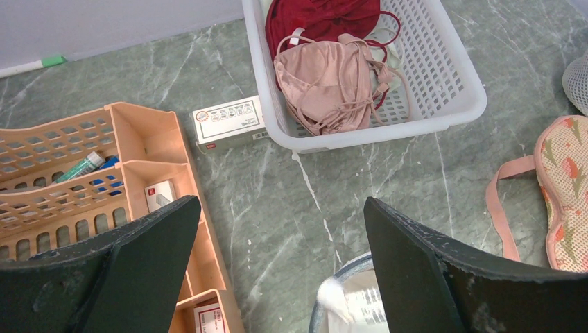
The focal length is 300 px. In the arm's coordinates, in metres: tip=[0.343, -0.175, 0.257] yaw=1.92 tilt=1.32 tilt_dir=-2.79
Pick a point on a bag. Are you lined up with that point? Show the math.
Bag: pixel (558, 159)
Where the gripper would land if it went straight down: (286, 265)
Error right in the picture ≈ 0.346 m
Error up in the picture ≈ 0.126 m
Picture right, in the arm's axes = (cos(yaw), sin(yaw)) = (cos(1.92), sin(1.92)) = (-0.342, 0.940)
Picture up, in the arm's axes = (-sin(yaw), cos(yaw)) = (-0.940, -0.342)
Move = error right × picture right + error up × picture up = 0.346 × (-0.342, 0.940) + 0.126 × (-0.940, -0.342) = (-0.237, 0.282) m
Target = tip + move = (0.343, -0.175) + (-0.237, 0.282) = (0.106, 0.107) m
Distance to move = √((-0.237)² + 0.282²) = 0.368 m
Lined up (within 0.02 m)? 0.368 ≥ 0.02, so no
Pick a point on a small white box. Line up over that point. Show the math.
Small white box: pixel (160, 193)
Where the gripper would land if it went straight down: (286, 265)
Error right in the picture ≈ -0.152 m
Error up in the picture ≈ 0.074 m
Picture right, in the arm's axes = (cos(yaw), sin(yaw)) = (cos(1.92), sin(1.92)) = (-0.342, 0.940)
Picture up, in the arm's axes = (-sin(yaw), cos(yaw)) = (-0.940, -0.342)
Move = error right × picture right + error up × picture up = -0.152 × (-0.342, 0.940) + 0.074 × (-0.940, -0.342) = (-0.018, -0.168) m
Target = tip + move = (0.343, -0.175) + (-0.018, -0.168) = (0.325, -0.343) m
Distance to move = √((-0.018)² + (-0.168)²) = 0.169 m
Lined up already (within 0.02 m)? 0.169 ≥ 0.02, so no
